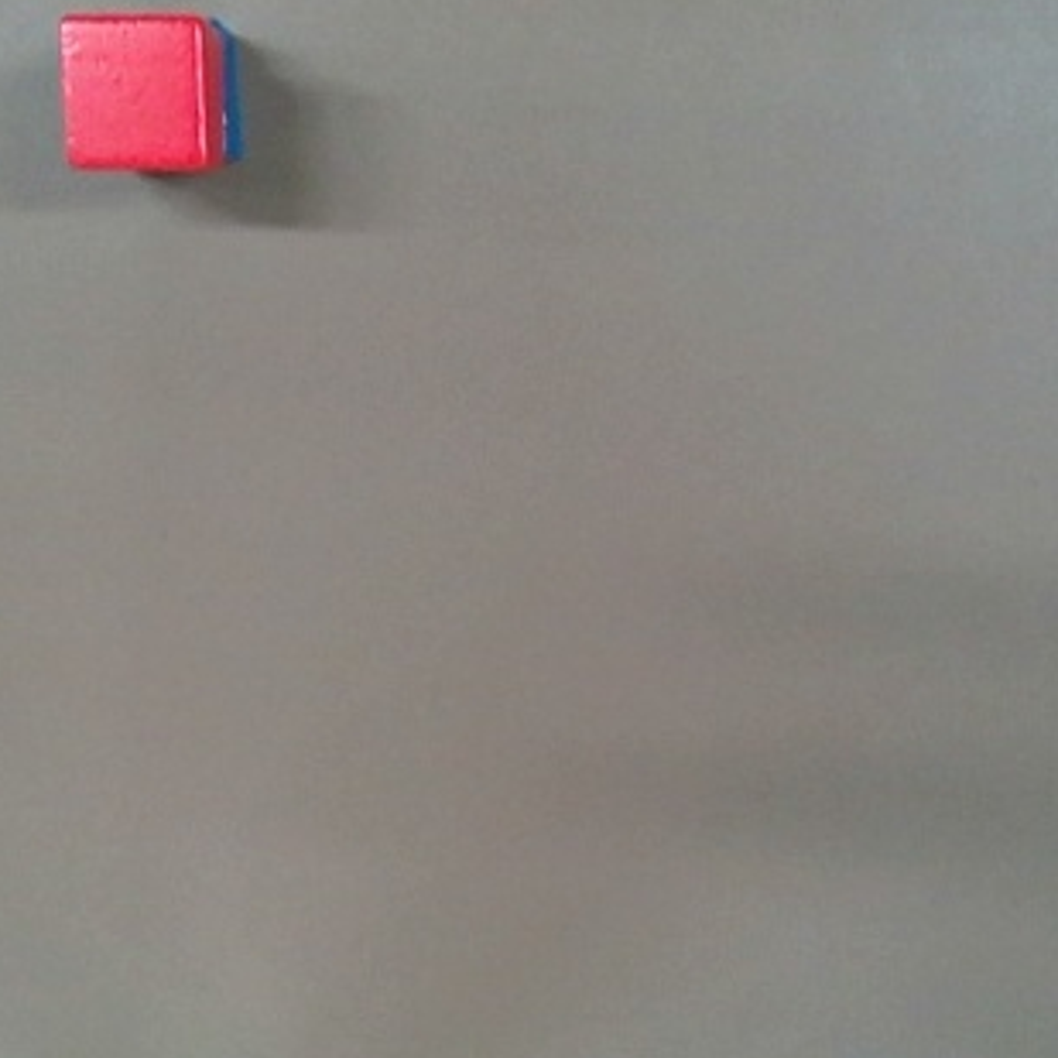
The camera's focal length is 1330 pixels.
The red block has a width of 0.053 m.
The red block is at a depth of 0.451 m.
